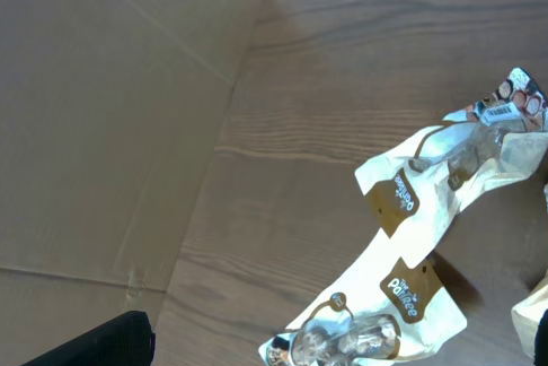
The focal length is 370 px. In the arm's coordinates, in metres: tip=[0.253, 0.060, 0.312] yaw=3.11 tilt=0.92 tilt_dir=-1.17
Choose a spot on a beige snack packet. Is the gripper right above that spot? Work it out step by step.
Beige snack packet: at (474, 154)
Where the gripper would land: (479, 337)
Offset right in the picture: about 0.020 m
Offset up in the picture: about 0.183 m
Picture right, in the arm's axes = (cos(yaw), sin(yaw)) = (cos(3.11), sin(3.11)) = (-1.000, 0.032)
Picture up, in the arm's axes = (-sin(yaw), cos(yaw)) = (-0.032, -1.000)
Move = offset right * picture right + offset up * picture up = 0.020 * (-1.000, 0.032) + 0.183 * (-0.032, -1.000) = (-0.026, -0.182) m
Target = tip + move = (0.253, 0.060) + (-0.026, -0.182) = (0.227, -0.122) m
Distance to move = sqrt((-0.026)^2 + (-0.182)^2) = 0.184 m
Lined up (within 0.02 m)? 0.184 >= 0.02, so no
